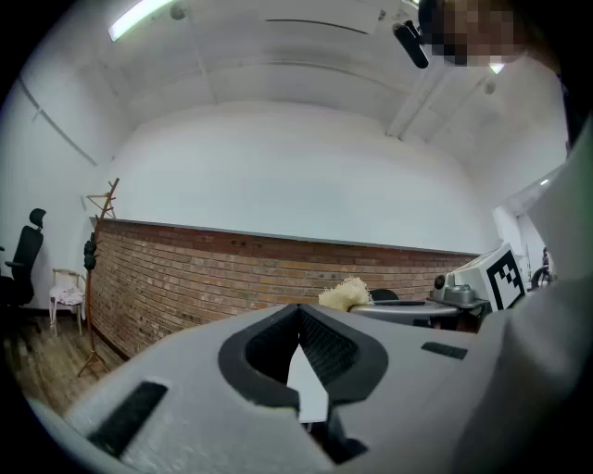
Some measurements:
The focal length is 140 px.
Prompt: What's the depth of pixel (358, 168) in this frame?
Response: 106.3 cm

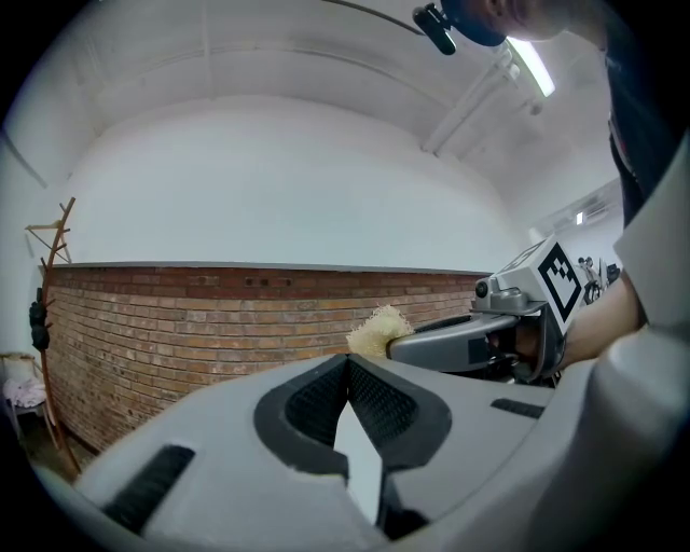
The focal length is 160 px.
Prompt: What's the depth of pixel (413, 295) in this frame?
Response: 100.3 cm

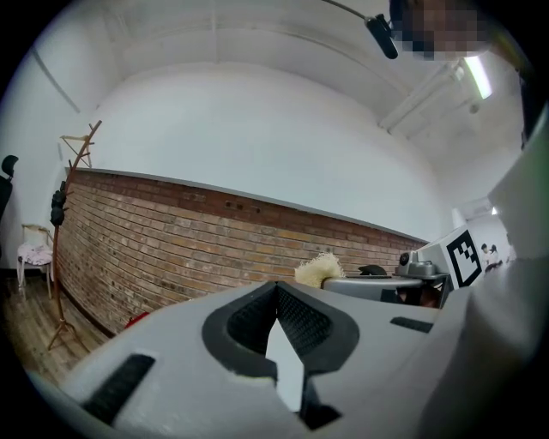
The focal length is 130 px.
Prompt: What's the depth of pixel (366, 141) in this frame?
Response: 101.6 cm

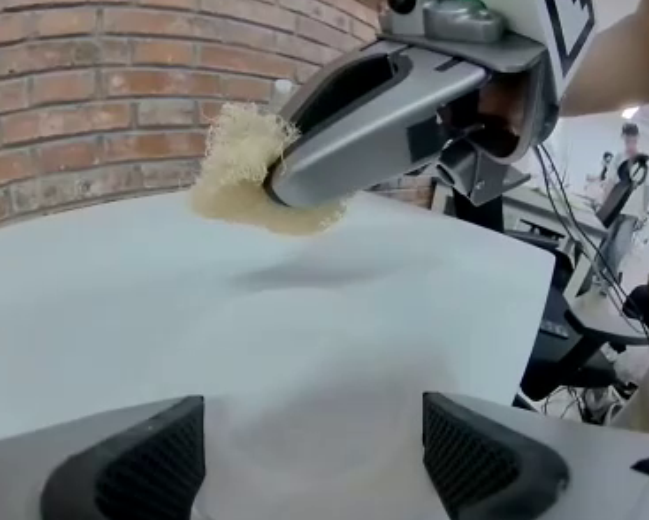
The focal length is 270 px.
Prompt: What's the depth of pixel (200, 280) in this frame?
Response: 22.0 cm

